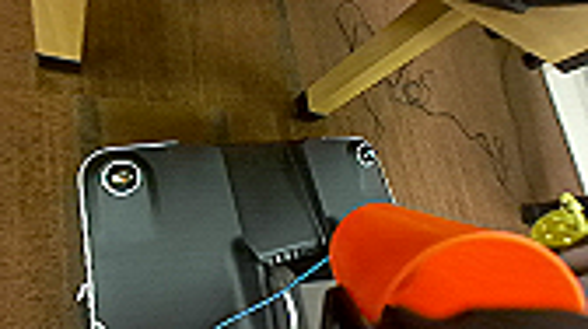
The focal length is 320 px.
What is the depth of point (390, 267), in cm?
10.9
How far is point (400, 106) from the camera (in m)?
1.476
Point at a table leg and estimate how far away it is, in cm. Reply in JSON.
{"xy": [428, 22], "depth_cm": 72.0}
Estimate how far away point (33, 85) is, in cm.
69.1
